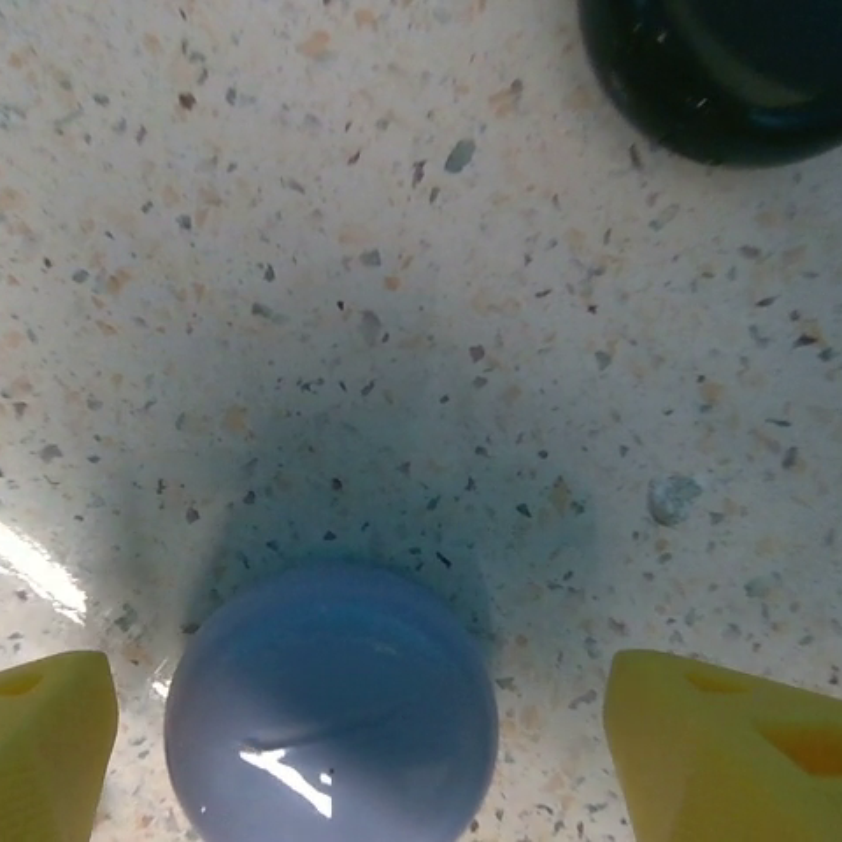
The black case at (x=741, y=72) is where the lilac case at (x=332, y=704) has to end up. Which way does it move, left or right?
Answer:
right
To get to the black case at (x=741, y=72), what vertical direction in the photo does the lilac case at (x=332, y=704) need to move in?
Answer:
up
